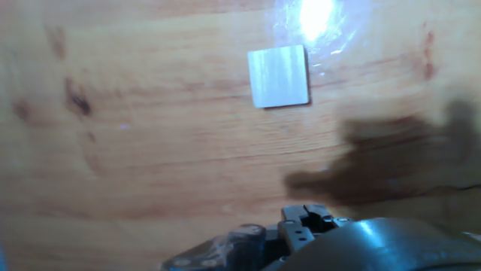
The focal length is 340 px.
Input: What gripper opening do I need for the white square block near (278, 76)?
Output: About 58 millimeters.
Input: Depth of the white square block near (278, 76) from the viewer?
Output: About 354 millimeters.
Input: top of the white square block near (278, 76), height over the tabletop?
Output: About 59 millimeters.
